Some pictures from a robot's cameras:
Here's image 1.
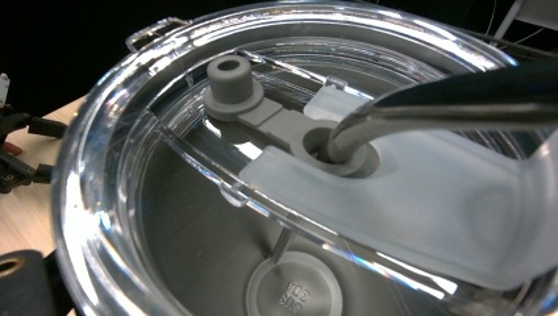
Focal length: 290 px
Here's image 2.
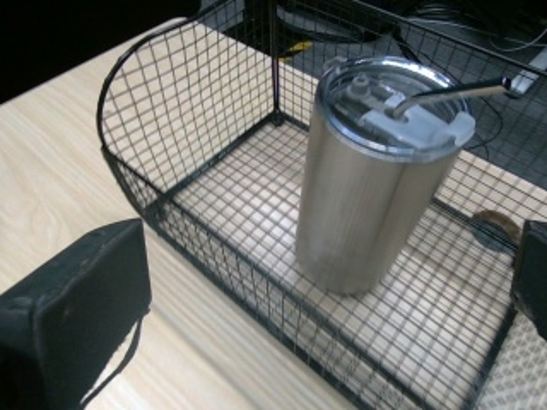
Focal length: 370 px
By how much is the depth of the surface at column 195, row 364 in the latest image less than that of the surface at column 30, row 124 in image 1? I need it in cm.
9.0 cm.

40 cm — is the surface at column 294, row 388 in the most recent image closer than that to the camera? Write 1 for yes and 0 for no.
1

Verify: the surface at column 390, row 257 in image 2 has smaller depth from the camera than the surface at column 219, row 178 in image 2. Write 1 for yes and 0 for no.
1

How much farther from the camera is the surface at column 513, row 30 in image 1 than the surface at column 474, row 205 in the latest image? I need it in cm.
134.2 cm.

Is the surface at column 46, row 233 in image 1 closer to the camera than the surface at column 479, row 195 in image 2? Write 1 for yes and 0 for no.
1

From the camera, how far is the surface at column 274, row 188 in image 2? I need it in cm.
Approx. 38.7 cm.

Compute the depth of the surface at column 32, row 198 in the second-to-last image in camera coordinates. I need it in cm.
Approx. 34.9 cm.

